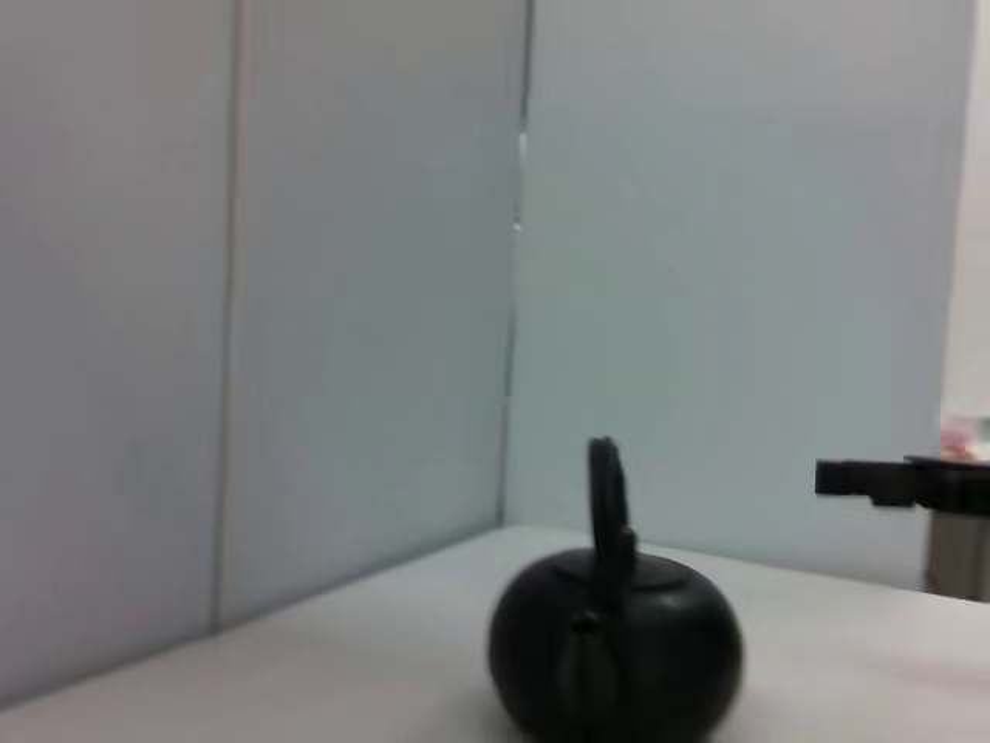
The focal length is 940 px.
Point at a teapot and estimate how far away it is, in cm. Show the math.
Pixel: (617, 655)
Edge pixels: (529, 565), (739, 685)
Apparent size = √((739 - 529)² + (685 - 565)²) = 242 px
Physical size ≈ 11.3 cm
Depth = focal length · physical size / apparent size = 940 · 11.3 / 242 = 43.9 cm
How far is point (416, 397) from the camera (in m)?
0.805
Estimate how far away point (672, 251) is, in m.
0.873
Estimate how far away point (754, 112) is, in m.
0.830
